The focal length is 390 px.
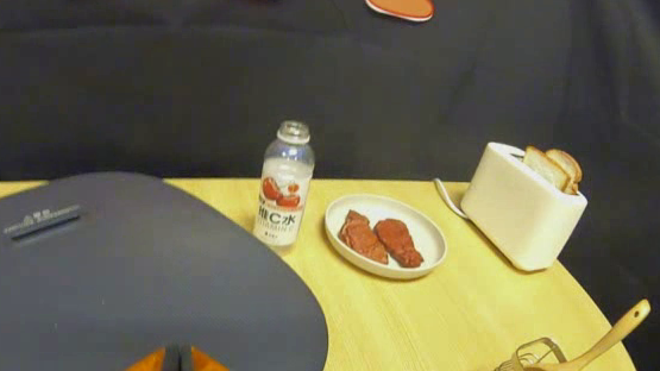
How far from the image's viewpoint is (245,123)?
2.257 ft

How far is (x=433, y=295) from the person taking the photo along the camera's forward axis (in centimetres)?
51.3

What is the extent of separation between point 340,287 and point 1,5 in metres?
0.753

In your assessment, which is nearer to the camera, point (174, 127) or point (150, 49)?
point (150, 49)

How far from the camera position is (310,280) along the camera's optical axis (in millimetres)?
493

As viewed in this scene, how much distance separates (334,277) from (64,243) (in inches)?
15.13

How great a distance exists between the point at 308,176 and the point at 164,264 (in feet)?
1.027

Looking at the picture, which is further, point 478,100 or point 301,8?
point 478,100

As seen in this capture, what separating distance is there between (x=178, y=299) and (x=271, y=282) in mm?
50

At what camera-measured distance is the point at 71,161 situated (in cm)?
61.4

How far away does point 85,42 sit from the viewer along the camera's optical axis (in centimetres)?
50.2

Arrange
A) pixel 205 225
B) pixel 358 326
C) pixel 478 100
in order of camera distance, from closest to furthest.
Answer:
1. pixel 205 225
2. pixel 358 326
3. pixel 478 100

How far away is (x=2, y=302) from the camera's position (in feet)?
0.413

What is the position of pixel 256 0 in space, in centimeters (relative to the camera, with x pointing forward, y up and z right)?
(56.6, 35.2, -9.2)

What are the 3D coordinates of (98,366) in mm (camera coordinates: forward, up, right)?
(120, -88, -90)

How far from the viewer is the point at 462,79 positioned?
0.785 m

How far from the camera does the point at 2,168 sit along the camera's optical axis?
569 millimetres

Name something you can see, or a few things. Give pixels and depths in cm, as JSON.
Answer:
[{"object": "bottle", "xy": [287, 184], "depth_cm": 46.4}, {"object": "rice cooker", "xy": [107, 305], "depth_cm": 14.9}]
